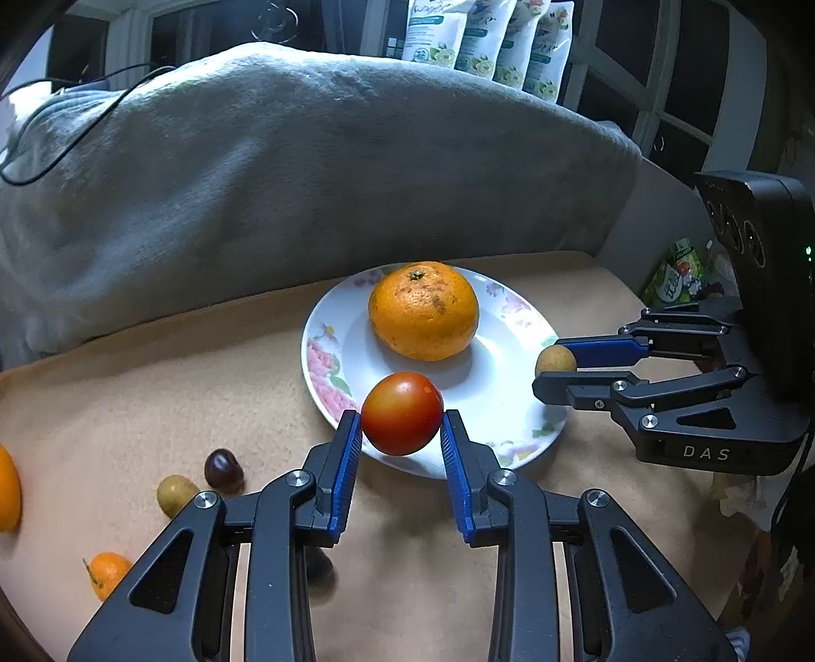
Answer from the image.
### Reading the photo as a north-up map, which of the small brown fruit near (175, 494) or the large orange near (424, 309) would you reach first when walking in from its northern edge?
the large orange

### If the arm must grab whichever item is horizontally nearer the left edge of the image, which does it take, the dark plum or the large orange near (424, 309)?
the dark plum

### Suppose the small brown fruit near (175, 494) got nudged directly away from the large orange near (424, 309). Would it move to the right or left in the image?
left

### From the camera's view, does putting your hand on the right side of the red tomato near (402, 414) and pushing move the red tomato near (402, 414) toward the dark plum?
yes

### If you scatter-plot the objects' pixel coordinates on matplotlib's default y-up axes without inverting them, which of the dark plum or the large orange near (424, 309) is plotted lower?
the large orange

